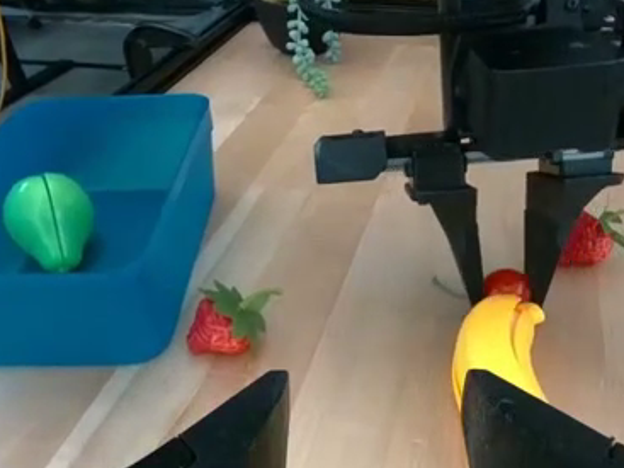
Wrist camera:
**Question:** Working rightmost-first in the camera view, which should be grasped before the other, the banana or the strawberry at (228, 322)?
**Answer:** the banana

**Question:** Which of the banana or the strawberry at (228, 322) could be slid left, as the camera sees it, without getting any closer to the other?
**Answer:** the strawberry

